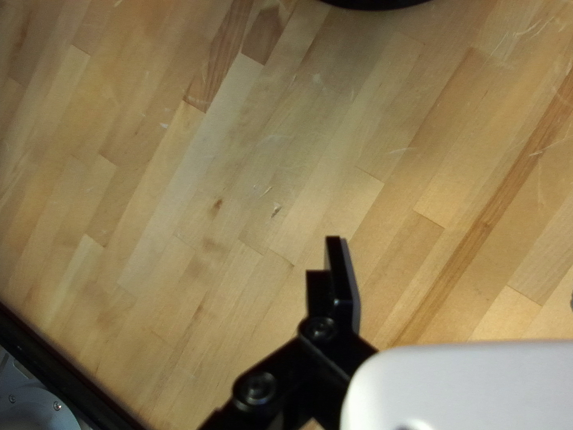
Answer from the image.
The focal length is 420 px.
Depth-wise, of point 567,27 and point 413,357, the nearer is point 413,357.
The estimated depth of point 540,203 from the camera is 0.298 meters.
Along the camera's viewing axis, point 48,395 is 0.400 meters out.
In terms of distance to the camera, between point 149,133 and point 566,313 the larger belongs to point 149,133.
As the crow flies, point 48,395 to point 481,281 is 0.409 meters.
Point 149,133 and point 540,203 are 0.335 meters apart.
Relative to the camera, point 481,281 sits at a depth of 0.307 meters.
